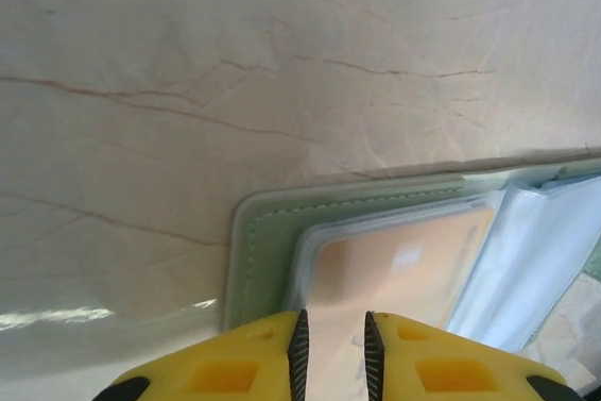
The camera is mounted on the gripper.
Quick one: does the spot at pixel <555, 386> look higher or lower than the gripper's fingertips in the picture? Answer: The spot at pixel <555, 386> is lower in the picture.
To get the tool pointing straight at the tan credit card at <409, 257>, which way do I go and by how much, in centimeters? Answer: Jog 1.8cm right and 0.7cm up.
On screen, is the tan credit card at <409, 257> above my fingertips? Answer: Yes.
